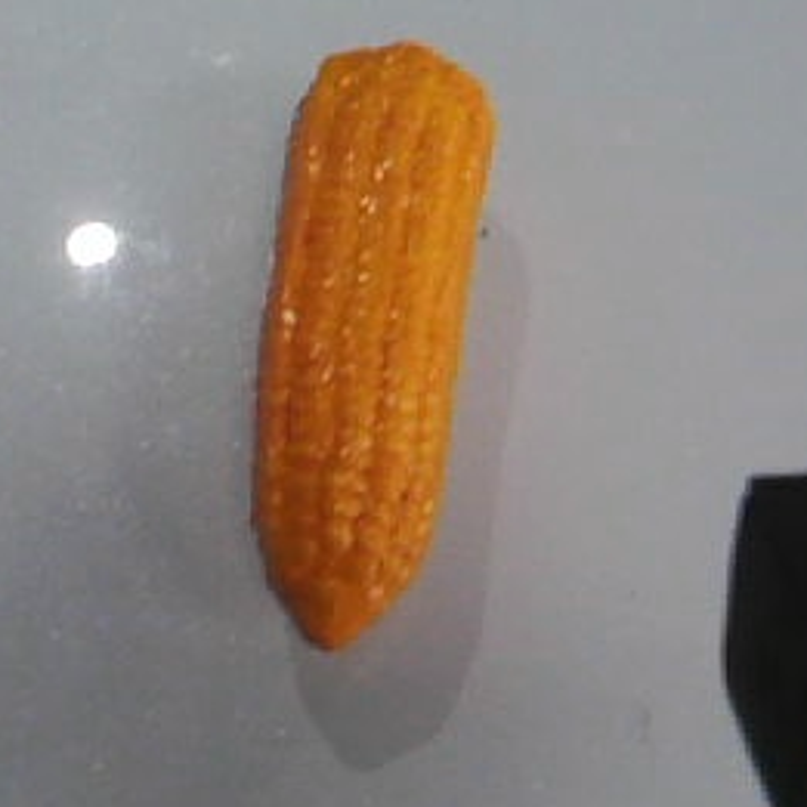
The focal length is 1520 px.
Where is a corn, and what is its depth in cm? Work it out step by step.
Position in the image: (394, 125)
Edge pixels: (320, 643), (405, 43)
Apparent span = sqrt((405 - 320)^2 + (643 - 43)^2) = 606 px
Physical span: about 13.1 cm
Distance = focal length * physical span / apparent span = 1520 * 13.1 / 606 = 32.9 cm
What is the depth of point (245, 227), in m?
0.366
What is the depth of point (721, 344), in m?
0.346
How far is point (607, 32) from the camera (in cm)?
39.6
